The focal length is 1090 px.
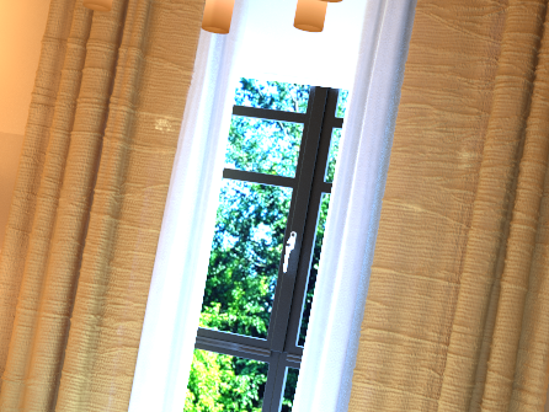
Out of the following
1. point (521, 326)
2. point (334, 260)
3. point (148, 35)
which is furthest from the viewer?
point (148, 35)

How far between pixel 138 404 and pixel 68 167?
107cm

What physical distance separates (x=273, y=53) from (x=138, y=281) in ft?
4.04

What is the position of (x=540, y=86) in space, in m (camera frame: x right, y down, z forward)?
(1.03, -0.46, 4.24)

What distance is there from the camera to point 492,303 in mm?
4278

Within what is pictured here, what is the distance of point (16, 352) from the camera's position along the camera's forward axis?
4.76 meters

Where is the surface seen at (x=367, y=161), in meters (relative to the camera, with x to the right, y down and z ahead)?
(0.38, -0.18, 4.46)

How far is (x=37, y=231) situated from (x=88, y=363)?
0.62 metres

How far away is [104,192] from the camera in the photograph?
4.74 metres

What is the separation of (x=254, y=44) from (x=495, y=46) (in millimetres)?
1205

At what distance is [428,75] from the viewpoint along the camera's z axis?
14.6 feet

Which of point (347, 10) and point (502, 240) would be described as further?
point (347, 10)

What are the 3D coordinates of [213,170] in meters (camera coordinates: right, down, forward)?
(-0.26, -0.15, 4.72)

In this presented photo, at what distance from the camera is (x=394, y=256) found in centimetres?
440

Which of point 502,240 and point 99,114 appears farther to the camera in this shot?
point 99,114

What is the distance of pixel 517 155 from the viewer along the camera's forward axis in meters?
4.30

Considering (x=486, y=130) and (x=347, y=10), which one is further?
(x=347, y=10)

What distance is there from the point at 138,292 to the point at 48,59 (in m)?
1.14

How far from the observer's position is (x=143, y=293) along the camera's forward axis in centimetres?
470

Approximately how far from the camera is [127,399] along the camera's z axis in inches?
184

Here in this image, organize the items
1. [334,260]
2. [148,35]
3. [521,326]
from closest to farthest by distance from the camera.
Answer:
[521,326], [334,260], [148,35]

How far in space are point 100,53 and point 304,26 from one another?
6.11ft

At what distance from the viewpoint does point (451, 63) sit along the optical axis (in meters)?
4.42
